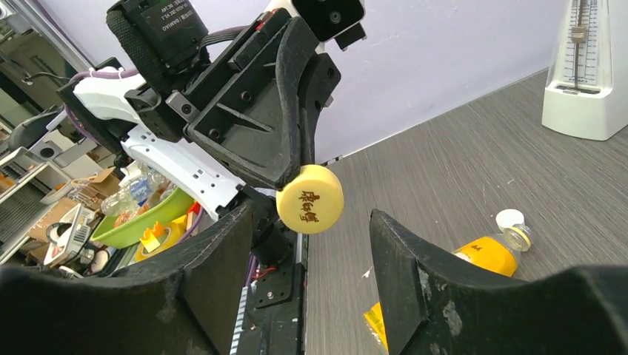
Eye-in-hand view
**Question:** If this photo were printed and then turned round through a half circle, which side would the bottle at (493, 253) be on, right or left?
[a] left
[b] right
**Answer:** a

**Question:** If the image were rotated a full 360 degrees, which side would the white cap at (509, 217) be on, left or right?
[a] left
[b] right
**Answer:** b

